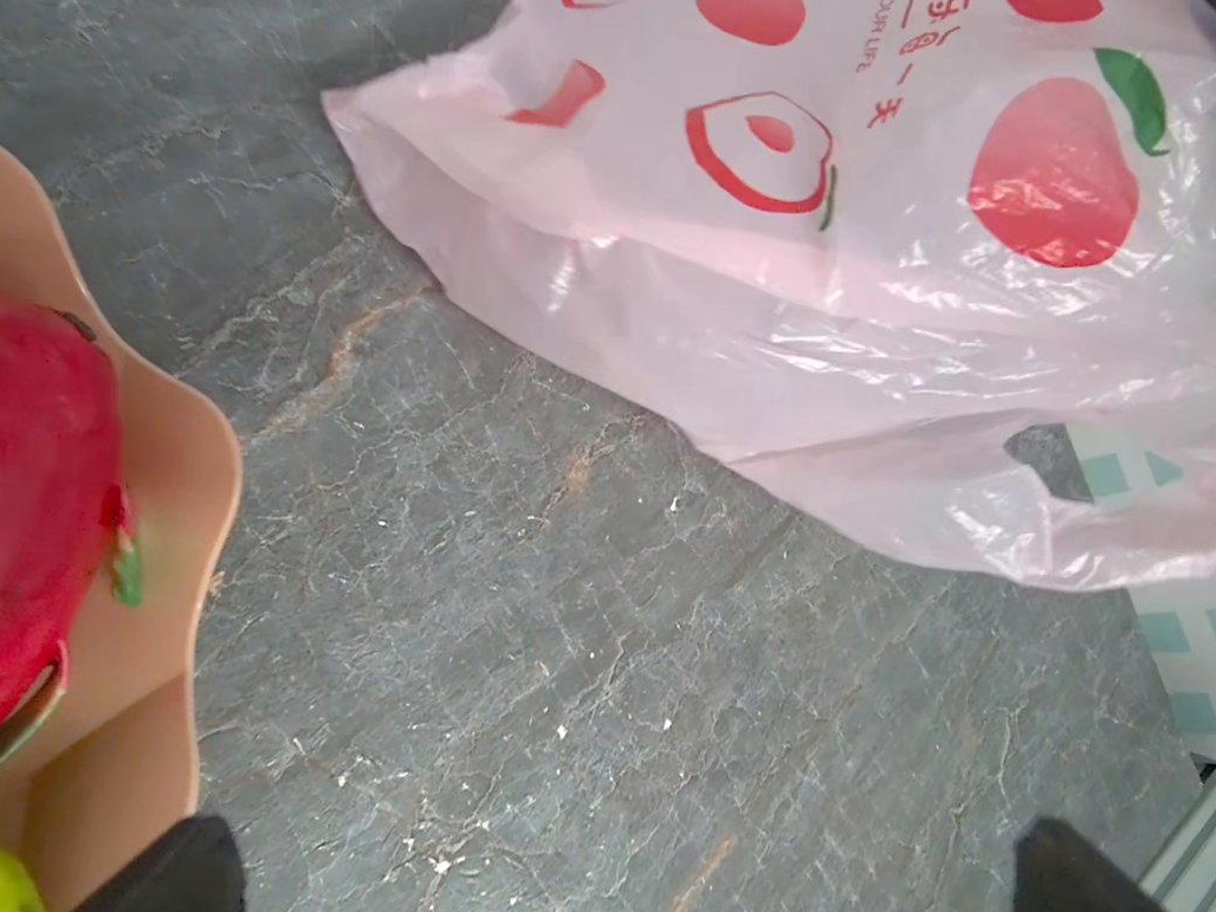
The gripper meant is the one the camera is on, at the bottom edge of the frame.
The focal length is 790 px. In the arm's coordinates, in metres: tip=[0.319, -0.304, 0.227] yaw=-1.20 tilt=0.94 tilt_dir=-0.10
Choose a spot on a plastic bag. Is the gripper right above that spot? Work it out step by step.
Plastic bag: pixel (819, 136)
Going straight down, the gripper lands at: (270, 773)
Error right in the image ≈ 0.117 m
Error up in the image ≈ 0.183 m
Image right, in the arm's axes = (cos(yaw), sin(yaw)) = (cos(-1.20), sin(-1.20)) = (0.362, -0.932)
Image up, in the arm's axes = (-sin(yaw), cos(yaw)) = (0.932, 0.362)
Move = error right × image right + error up × image up = 0.117 × (0.362, -0.932) + 0.183 × (0.932, 0.362) = (0.213, -0.043) m
New position = tip + move = (0.319, -0.304) + (0.213, -0.043) = (0.532, -0.347) m
Distance to move = √(0.213² + (-0.043)²) = 0.217 m
Lined up (within 0.02 m)? 0.217 ≥ 0.02, so no
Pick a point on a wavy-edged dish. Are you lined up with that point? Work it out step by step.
Wavy-edged dish: pixel (154, 467)
Going straight down, the gripper lands at: (270, 773)
Error right in the image ≈ -0.050 m
Error up in the image ≈ 0.081 m
Image right, in the arm's axes = (cos(yaw), sin(yaw)) = (cos(-1.20), sin(-1.20)) = (0.362, -0.932)
Image up, in the arm's axes = (-sin(yaw), cos(yaw)) = (0.932, 0.362)
Move = error right × image right + error up × image up = -0.050 × (0.362, -0.932) + 0.081 × (0.932, 0.362) = (0.057, 0.076) m
New position = tip + move = (0.319, -0.304) + (0.057, 0.076) = (0.376, -0.228) m
Distance to move = √(0.057² + 0.076²) = 0.095 m
Lined up (within 0.02 m)? 0.095 ≥ 0.02, so no
